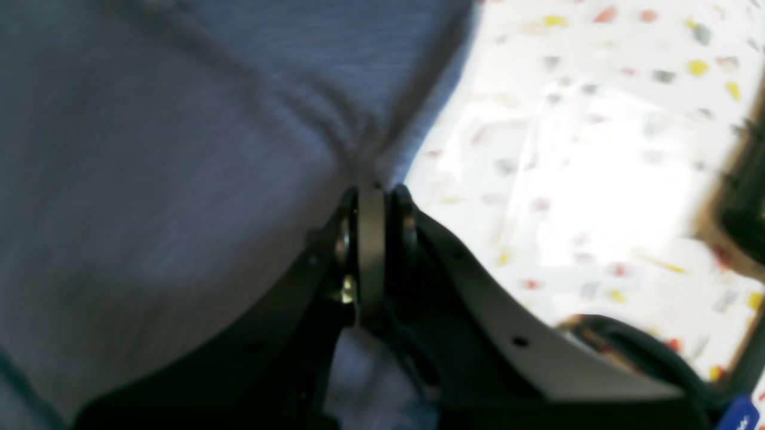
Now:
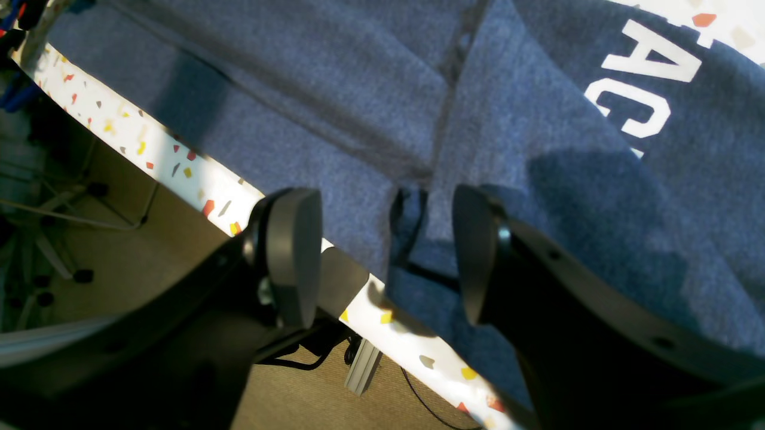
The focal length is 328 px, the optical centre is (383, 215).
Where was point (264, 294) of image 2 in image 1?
on the gripper
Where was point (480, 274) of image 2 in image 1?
on the gripper
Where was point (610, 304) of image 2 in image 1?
on the gripper
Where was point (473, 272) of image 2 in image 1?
on the gripper
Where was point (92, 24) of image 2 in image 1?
out of view
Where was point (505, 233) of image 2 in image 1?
on the gripper
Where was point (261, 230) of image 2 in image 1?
on the gripper
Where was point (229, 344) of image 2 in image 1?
on the gripper
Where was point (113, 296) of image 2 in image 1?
out of view
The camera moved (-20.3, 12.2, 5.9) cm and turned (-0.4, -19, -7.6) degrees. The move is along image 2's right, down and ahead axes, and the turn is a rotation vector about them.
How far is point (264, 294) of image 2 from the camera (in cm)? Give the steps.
In image 1: it moves with the camera, so can't triangulate
Depth ≈ 8.4 cm
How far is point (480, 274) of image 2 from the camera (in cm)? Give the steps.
In image 1: it moves with the camera, so can't triangulate
Depth ≈ 8.9 cm
